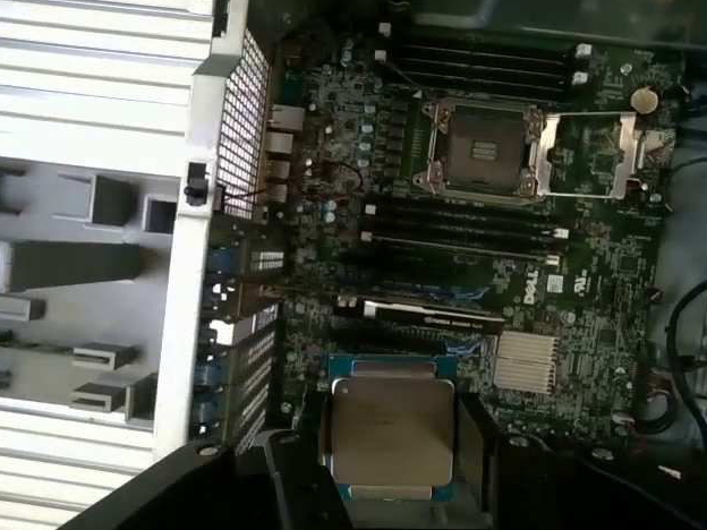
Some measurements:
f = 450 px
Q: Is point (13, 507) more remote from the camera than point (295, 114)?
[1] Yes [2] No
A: [1]
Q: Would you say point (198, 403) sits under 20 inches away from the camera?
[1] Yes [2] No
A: [1]
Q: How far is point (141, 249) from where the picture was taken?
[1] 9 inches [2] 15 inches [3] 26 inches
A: [2]
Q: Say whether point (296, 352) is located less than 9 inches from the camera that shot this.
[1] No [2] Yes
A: [1]
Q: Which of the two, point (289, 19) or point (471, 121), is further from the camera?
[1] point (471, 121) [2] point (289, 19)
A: [1]
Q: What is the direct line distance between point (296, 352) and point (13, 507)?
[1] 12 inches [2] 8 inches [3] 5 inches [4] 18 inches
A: [1]
